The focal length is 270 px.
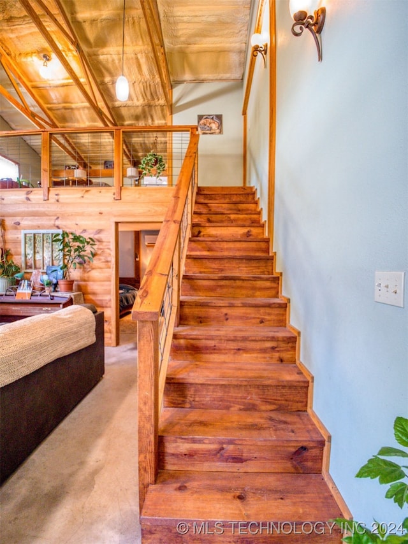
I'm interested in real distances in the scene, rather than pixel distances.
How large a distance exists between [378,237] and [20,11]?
601 cm

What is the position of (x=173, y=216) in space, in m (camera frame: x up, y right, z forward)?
(0.35, -0.19, 1.68)

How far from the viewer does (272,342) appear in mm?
1847

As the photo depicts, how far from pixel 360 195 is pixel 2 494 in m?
2.34

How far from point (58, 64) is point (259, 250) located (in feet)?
17.2

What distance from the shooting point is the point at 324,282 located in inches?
55.2

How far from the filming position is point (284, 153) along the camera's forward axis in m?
2.24

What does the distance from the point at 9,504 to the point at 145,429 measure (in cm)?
93

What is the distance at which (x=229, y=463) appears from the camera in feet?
4.42

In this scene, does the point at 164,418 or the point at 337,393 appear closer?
the point at 337,393

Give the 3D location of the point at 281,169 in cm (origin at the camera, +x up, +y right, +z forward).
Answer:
(89, 67, 232)

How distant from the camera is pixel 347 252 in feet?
3.82

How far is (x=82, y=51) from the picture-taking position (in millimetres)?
4445

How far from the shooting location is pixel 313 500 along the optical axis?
119 cm

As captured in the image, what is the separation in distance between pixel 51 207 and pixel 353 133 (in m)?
4.11

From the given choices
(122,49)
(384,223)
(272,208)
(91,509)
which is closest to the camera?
(384,223)

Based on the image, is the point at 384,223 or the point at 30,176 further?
the point at 30,176

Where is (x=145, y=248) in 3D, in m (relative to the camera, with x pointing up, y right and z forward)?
(0.75, -1.89, 8.60)

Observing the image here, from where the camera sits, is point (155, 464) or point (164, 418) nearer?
point (155, 464)

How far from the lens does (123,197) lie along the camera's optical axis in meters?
3.90

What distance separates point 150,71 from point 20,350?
5.26 metres

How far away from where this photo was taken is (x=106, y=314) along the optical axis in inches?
158

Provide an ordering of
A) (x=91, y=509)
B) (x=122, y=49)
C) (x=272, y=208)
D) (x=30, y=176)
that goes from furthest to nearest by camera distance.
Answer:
(x=30, y=176), (x=122, y=49), (x=272, y=208), (x=91, y=509)
